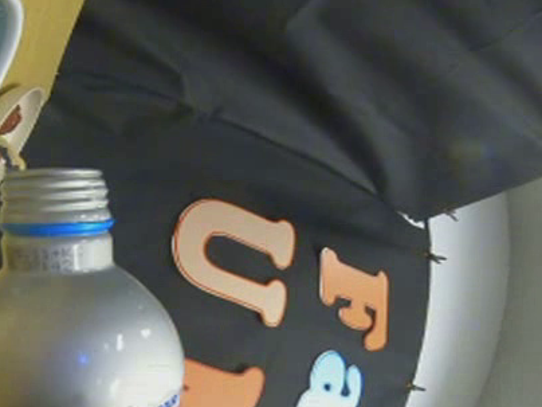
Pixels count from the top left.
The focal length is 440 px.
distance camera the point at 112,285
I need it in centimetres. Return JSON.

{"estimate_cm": 9.8}

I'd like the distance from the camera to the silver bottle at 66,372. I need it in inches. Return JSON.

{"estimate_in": 3.1}

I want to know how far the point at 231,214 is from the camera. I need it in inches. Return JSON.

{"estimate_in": 36.4}

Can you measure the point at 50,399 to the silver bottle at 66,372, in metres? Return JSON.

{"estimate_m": 0.008}

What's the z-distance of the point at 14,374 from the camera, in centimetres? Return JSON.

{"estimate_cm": 7.5}

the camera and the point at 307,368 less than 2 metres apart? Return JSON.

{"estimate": true}

